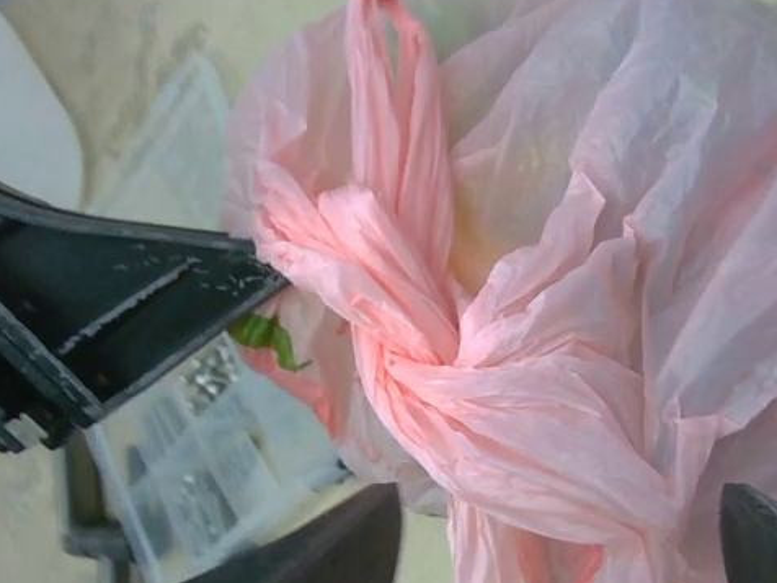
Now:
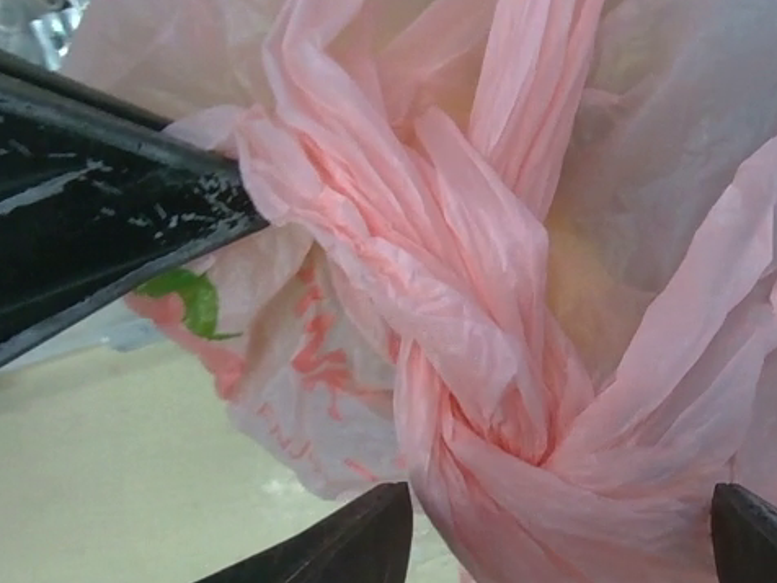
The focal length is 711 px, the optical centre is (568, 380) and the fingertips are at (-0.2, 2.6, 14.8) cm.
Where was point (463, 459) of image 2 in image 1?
[396, 376]
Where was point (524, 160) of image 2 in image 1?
[398, 186]
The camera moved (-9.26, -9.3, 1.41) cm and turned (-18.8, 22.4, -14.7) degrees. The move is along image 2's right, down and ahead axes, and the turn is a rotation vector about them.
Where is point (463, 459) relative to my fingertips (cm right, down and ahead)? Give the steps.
In image 1: (396, 376)
Lens distortion: small
With the camera's turn undone = (396, 376) rotated by (18.8, -22.4, 14.7) degrees = (68, 4)
Disparity in y = 4 - 459 = -455 px
Pixels from centre = 4 - 380 = -376 px
Depth = (focal length · move down - pixels from centre · move ahead) / disparity = (711 · (-9.3) - (-376) · 1.41) / (-455) = (-6612.3 - (-530.16)) / (-455) = -6082.14 / (-455) = 13.4 cm
Right of the camera = (x - centre x) · depth / focal length = (463 - 568) · 13.4 / 711 = -2.0 cm
Down from the camera = (y - centre y) · depth / focal length = (459 - 380) · 13.4 / 711 = 1.5 cm
From the fingertips = (right, down, depth) - fingertips = (-2.0, 1.5, 13.4) - (-0.2, 2.6, 14.8) = (-1.8, -1.1, -1.4) cm
Between the fingers? maybe
